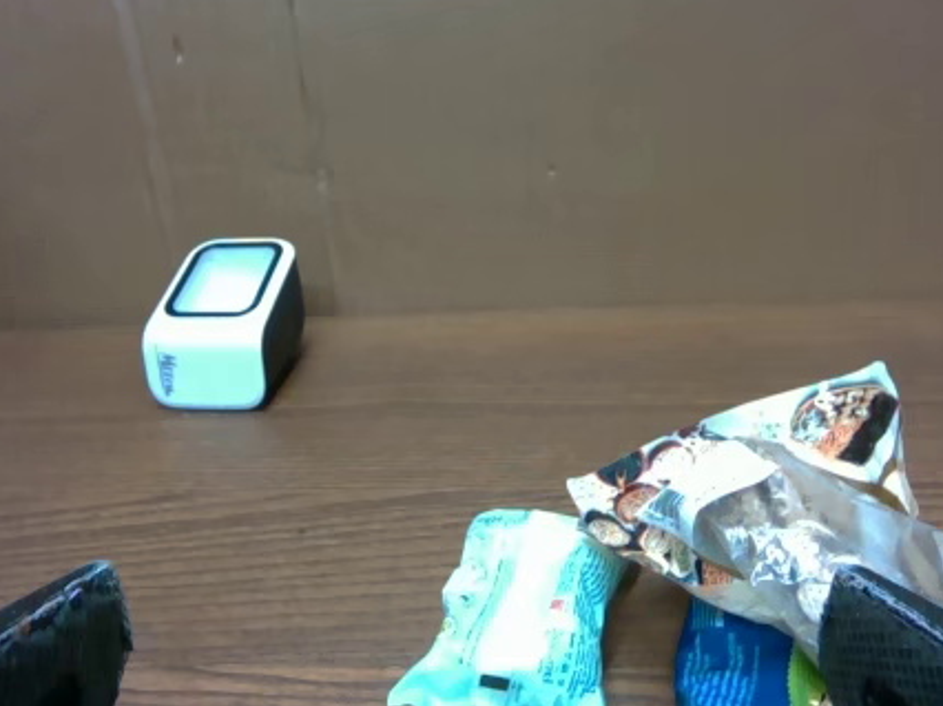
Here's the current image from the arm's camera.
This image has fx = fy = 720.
Say how far the tool tip is from the packet near (508, 676). Measure in mm.
=> 182 mm in a straight line.
